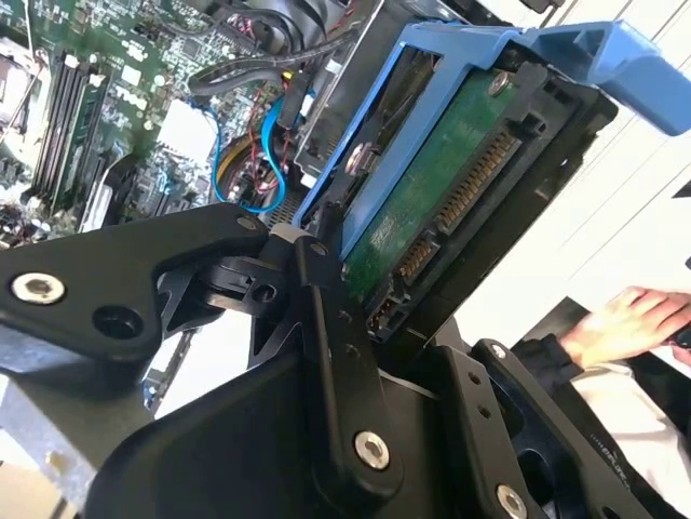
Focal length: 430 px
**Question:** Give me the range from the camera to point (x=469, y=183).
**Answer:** 0.096 meters.

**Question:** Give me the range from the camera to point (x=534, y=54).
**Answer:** 0.093 meters.

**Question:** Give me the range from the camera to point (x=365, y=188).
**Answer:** 0.140 meters.

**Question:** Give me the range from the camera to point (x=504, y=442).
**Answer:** 0.083 meters.

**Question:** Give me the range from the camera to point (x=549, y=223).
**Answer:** 0.443 meters.

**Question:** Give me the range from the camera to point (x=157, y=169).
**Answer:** 0.402 meters.

